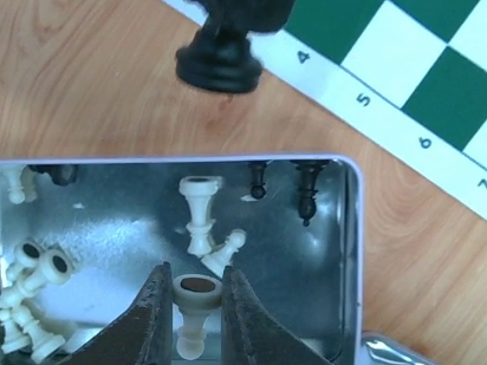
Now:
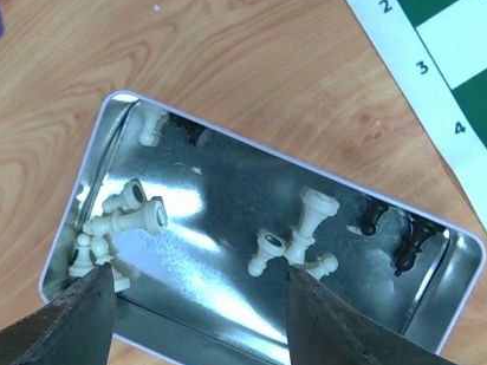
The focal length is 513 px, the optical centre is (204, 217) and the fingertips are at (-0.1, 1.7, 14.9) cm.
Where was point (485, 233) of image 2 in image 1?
[376, 146]
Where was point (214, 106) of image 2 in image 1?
[69, 139]
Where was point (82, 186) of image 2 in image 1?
out of view
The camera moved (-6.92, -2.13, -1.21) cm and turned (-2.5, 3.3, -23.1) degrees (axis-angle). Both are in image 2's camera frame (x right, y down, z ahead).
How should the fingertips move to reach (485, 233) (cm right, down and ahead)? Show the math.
Match in image 1: (376, 146)
Lens distortion: small
Corrected for the turn = (376, 146) rotated by (2.5, -3.3, 23.1) degrees = (363, 192)
Parallax in x = 363 − 485 = -122 px
Pixels from centre = 363 − 204 = 159 px
Depth = (focal length × move right − pixels from centre × move ahead) ÷ parallax = (513 × (-6.92) − 159 × (-1.21)) ÷ (-122) = (-3549.96 − (-192.39)) ÷ (-122) = -3357.57 ÷ (-122) = 27.5 cm
Right of the camera = (x − centre x) × depth ÷ focal length = (485 − 204) × 27.5 ÷ 513 = 15.1 cm
Down from the camera = (y − centre y) × depth ÷ focal length = (233 − 217) × 27.5 ÷ 513 = 0.9 cm
Offset = (right, down, depth) − fingertips = (15.1, 0.9, 27.5) − (-0.1, 1.7, 14.9) = (15.2, -0.8, 12.6) cm
Between the fingers? no
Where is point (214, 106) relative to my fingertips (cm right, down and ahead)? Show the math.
Match in image 1: (69, 139)
Lens distortion: small
Corrected for the turn = (69, 139) rotated by (2.5, -3.3, 23.1) degrees = (84, 61)
Parallax in x = 84 − 214 = -130 px
Pixels from centre = 84 − 204 = -120 px
Depth = (focal length × move right − pixels from centre × move ahead) ÷ parallax = (513 × (-6.92) − (-120) × (-1.21)) ÷ (-130) = (-3549.96 − 145.2) ÷ (-130) = -3695.16 ÷ (-130) = 28.4 cm
Right of the camera = (x − centre x) × depth ÷ focal length = (214 − 204) × 28.4 ÷ 513 = 0.6 cm
Down from the camera = (y − centre y) × depth ÷ focal length = (106 − 217) × 28.4 ÷ 513 = -6.1 cm
Offset = (right, down, depth) − fingertips = (0.6, -6.1, 28.4) − (-0.1, 1.7, 14.9) = (0.7, -7.8, 13.5) cm
Between the fingers? no
